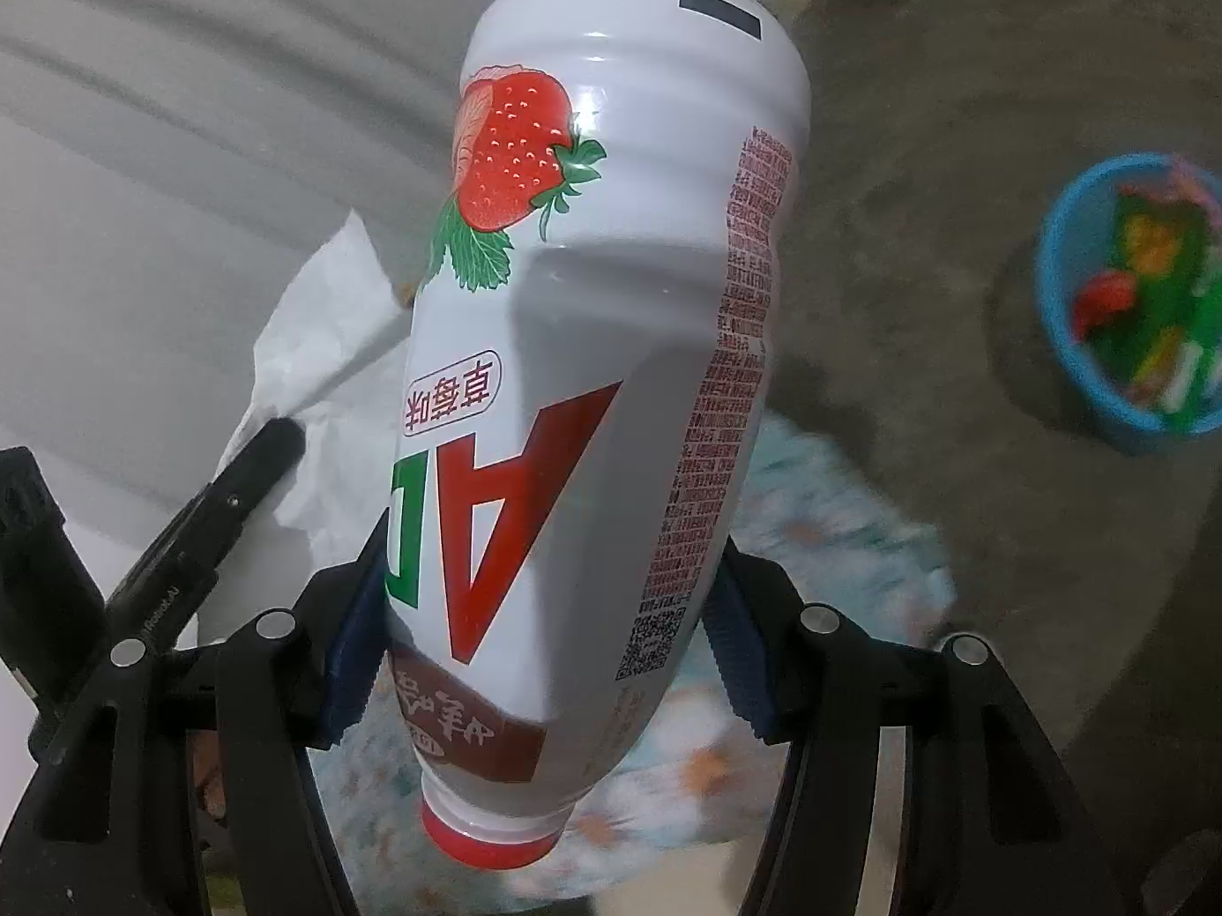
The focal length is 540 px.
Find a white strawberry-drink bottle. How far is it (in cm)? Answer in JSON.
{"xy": [592, 332], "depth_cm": 7.0}
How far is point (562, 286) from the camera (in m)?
0.07
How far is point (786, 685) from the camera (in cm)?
6.6
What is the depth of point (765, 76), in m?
0.07
